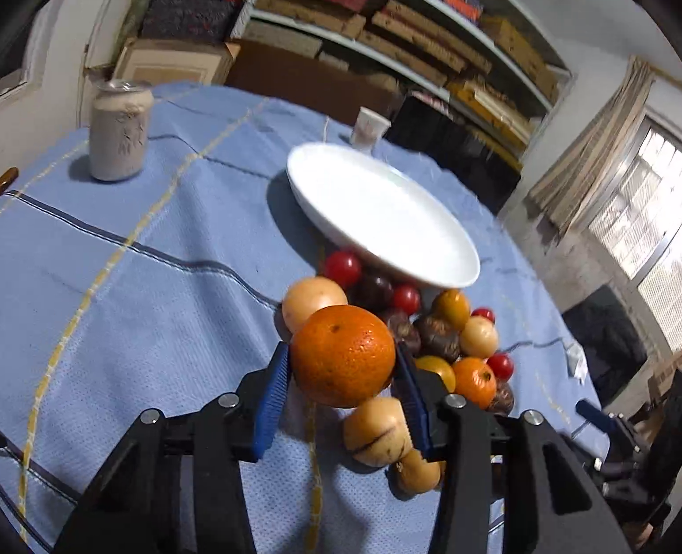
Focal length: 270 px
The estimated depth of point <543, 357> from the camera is 30 cm.
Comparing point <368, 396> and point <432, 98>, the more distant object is point <432, 98>.
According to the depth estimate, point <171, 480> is 5 cm from the camera.
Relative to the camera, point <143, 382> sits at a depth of 10 cm.
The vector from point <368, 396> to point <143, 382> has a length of 11 cm.
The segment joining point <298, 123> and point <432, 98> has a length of 117 cm.
